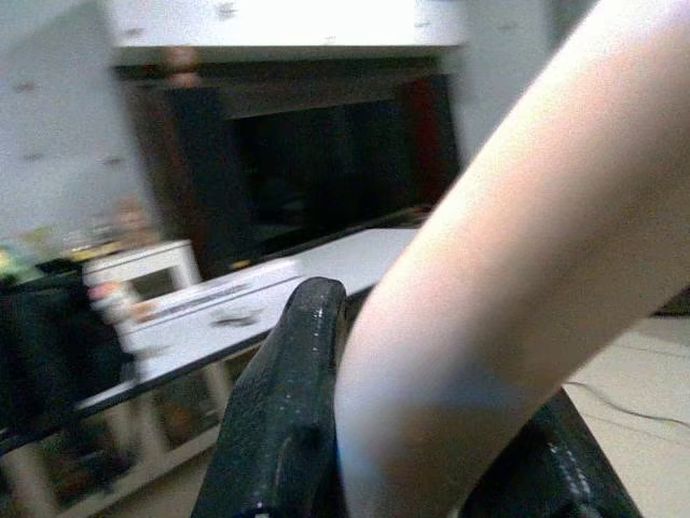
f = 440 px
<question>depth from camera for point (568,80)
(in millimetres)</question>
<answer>60 mm</answer>
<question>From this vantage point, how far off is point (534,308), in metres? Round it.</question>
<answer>0.06 m</answer>
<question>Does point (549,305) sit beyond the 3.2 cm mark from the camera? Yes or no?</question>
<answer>yes</answer>
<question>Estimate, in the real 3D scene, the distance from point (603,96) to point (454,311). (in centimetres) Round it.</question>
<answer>4 cm</answer>
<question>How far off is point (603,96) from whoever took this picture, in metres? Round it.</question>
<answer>0.06 m</answer>
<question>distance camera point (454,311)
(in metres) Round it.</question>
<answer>0.07 m</answer>
